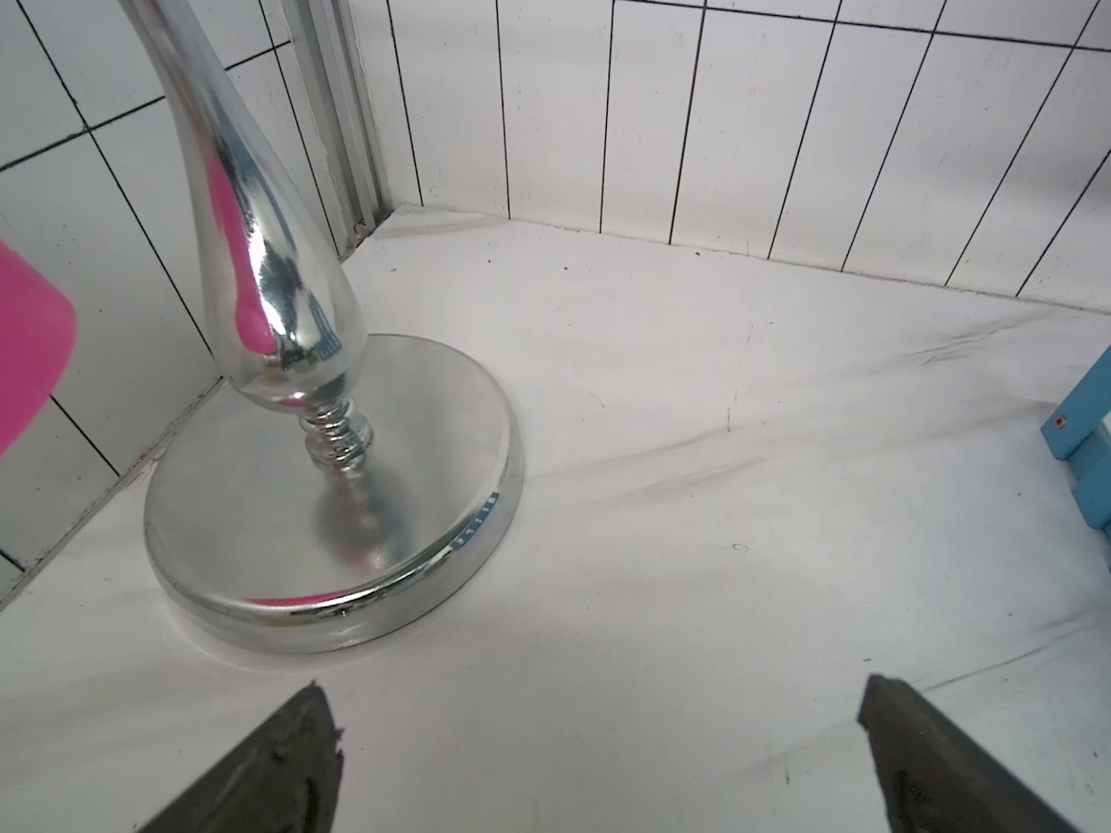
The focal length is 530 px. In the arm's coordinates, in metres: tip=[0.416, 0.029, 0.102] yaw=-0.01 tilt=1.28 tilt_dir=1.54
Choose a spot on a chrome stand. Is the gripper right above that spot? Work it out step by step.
Chrome stand: pixel (330, 492)
Where the gripper would land: (568, 820)
Error right in the picture ≈ -0.097 m
Error up in the picture ≈ 0.094 m
Picture right, in the arm's axes = (cos(yaw), sin(yaw)) = (cos(-0.01), sin(-0.01)) = (1.000, -0.010)
Picture up, in the arm's axes = (-sin(yaw), cos(yaw)) = (0.010, 1.000)
Move = error right · picture right + error up · picture up = -0.097 · (1.000, -0.010) + 0.094 · (0.010, 1.000) = (-0.096, 0.095) m
New position = tip + move = (0.416, 0.029) + (-0.096, 0.095) = (0.320, 0.124) m
Distance to move = √((-0.096)² + 0.095²) = 0.135 m
Lined up (within 0.02 m)? 0.135 ≥ 0.02, so no
